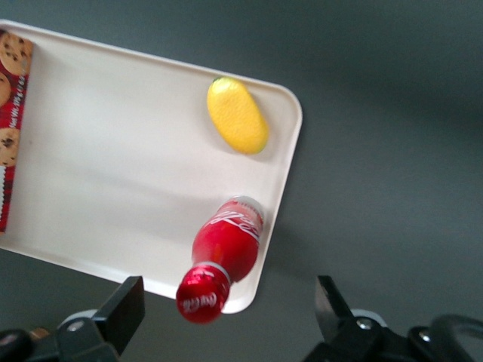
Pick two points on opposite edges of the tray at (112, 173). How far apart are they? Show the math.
Real span ≈ 27.7 cm
Edge pixels: (101, 277), (154, 57)
Apparent span = √((154 - 101)² + (277 - 57)²) = 226 px
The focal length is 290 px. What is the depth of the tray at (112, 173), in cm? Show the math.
Depth = focal length · real span / apparent span = 290 · 27.7 / 226 = 35.5 cm
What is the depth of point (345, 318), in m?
0.101
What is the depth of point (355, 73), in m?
0.314
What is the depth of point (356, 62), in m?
0.312
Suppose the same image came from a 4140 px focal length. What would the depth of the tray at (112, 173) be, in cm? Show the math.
Depth = focal length · real span / apparent span = 4140 · 27.7 / 226 = 507.4 cm
